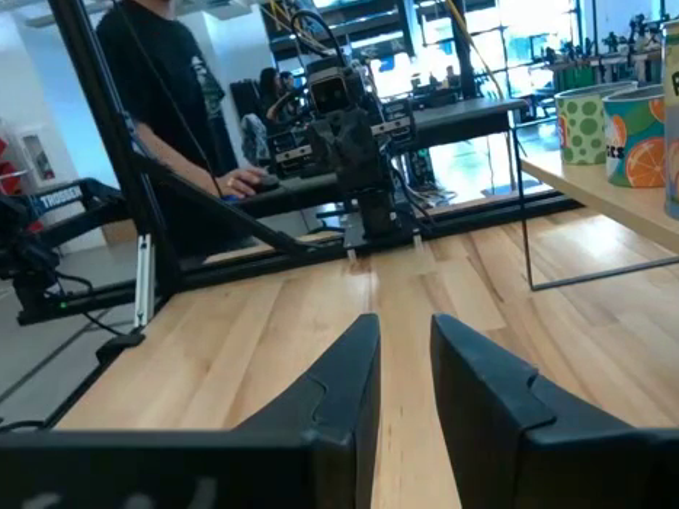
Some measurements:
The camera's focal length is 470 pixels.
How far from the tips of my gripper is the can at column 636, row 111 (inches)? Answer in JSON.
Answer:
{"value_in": 10.6}
